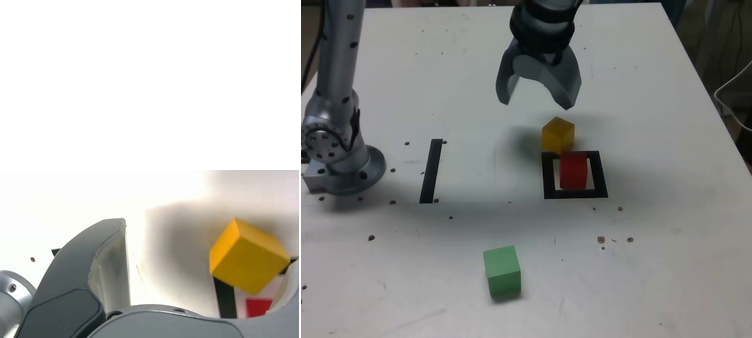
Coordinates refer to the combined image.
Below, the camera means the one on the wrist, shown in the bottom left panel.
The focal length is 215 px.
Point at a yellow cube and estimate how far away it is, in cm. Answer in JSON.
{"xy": [247, 256], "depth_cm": 15.9}
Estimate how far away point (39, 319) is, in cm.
6.7
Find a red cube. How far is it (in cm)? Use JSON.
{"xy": [258, 307], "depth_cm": 21.7}
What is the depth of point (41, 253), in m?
0.292
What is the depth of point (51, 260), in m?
0.291
